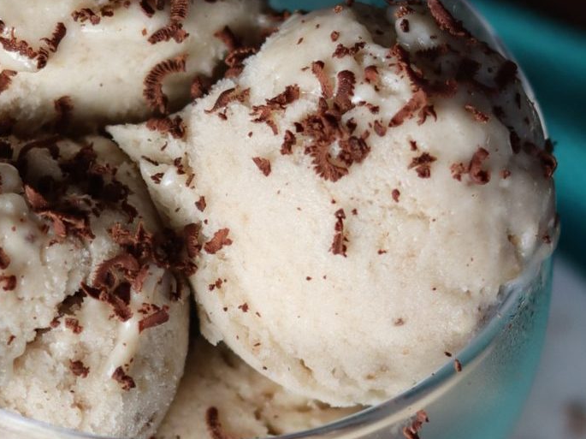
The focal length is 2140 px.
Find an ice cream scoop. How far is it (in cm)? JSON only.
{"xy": [356, 198], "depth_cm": 22.4}
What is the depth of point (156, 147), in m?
0.24
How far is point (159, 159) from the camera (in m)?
0.24
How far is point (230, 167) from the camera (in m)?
0.23
